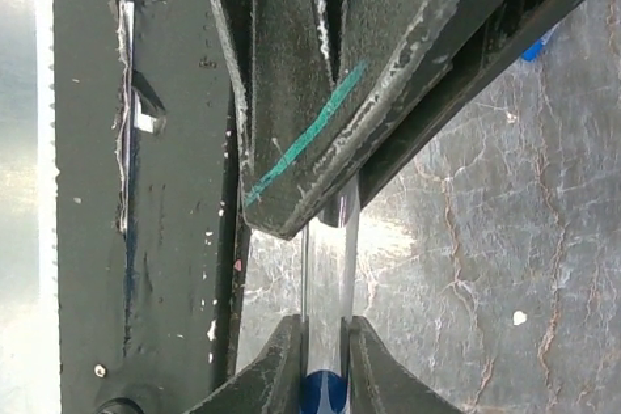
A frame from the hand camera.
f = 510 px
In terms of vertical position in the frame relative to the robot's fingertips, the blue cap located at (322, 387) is further down.
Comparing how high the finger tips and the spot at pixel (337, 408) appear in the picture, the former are higher.
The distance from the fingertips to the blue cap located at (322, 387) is 1.1 in.
